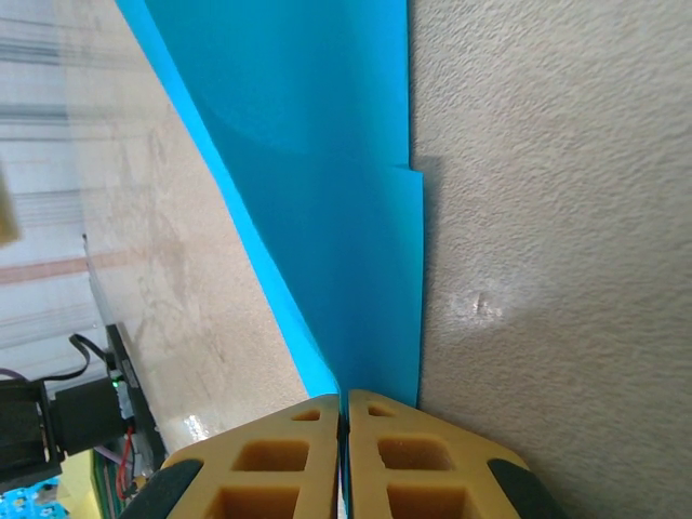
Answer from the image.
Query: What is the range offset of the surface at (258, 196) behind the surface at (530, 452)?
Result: Depth difference is 0.027 m.
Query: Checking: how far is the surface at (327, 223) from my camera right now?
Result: Its depth is about 0.086 m.
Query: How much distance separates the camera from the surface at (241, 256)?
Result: Somewhere near 0.145 m.
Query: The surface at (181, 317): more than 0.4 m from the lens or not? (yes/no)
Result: No.
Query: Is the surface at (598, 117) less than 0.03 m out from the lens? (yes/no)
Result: No.
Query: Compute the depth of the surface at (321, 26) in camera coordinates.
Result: Its depth is about 0.077 m.
